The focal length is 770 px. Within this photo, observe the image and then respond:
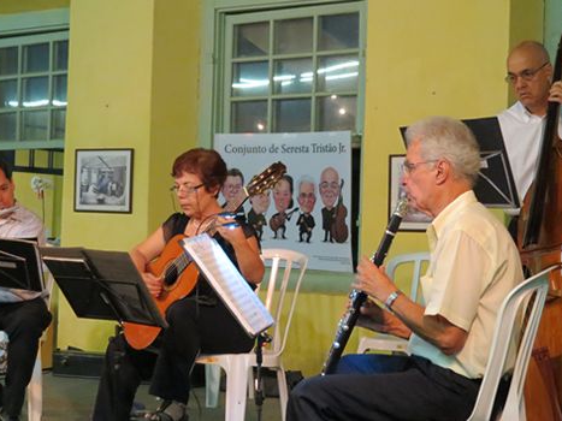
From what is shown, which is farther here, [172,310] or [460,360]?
[172,310]

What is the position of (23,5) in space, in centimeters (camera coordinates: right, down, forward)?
(-174, -138, 523)

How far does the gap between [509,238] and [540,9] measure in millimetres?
2443

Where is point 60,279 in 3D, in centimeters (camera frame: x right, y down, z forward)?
(-78, 24, 273)

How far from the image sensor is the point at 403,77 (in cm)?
393

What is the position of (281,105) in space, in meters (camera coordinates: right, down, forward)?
(0.00, -0.63, 4.60)

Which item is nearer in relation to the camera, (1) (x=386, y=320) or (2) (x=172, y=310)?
(1) (x=386, y=320)

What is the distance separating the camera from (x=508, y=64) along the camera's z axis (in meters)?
2.83

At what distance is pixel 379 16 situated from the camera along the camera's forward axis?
3991mm

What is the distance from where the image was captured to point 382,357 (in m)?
2.26

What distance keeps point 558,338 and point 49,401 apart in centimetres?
269

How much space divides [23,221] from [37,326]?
1.67 ft

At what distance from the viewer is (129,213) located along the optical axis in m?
4.58

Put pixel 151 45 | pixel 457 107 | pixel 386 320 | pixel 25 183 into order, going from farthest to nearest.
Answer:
pixel 25 183 → pixel 151 45 → pixel 457 107 → pixel 386 320

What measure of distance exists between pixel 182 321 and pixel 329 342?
64.7 inches

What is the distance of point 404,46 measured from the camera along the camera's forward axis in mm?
3925

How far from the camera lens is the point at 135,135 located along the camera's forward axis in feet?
14.9

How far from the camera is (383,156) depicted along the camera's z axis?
157 inches

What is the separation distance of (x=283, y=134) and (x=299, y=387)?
2.64m

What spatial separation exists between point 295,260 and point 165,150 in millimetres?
1460

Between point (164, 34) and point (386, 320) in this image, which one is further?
point (164, 34)

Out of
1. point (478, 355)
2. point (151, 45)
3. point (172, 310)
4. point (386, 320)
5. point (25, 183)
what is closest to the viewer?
point (478, 355)

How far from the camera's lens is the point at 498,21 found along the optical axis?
372 centimetres
